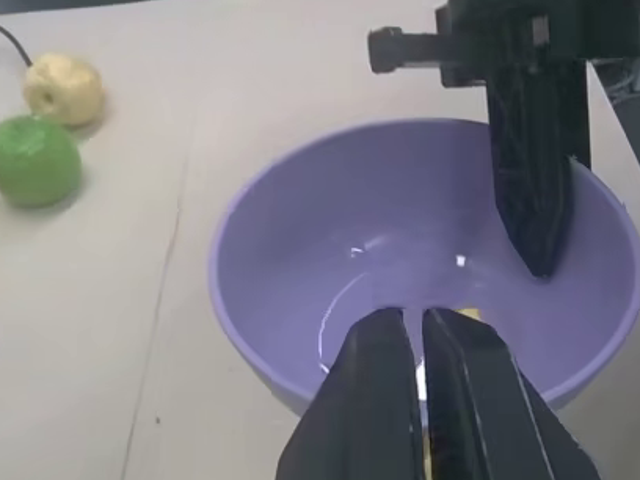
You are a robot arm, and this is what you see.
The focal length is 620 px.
Q: Determine the additional camera distance of the surface at (x=93, y=179) over the surface at (x=281, y=160). I need it in meters. Just the number.
A: 0.311
Q: Is the surface at (x=563, y=159) farther from the camera than the surface at (x=300, y=440)?
A: Yes.
Q: Depth to the surface at (x=270, y=317), please. I need it in meters. Just the number.
A: 0.204
Q: Judge whether the surface at (x=444, y=229) lies more than 0.12 m away from the camera.
A: Yes.
Q: Give me the range from the camera to the surface at (x=66, y=91). I need it in meters. Just the number.
A: 0.548
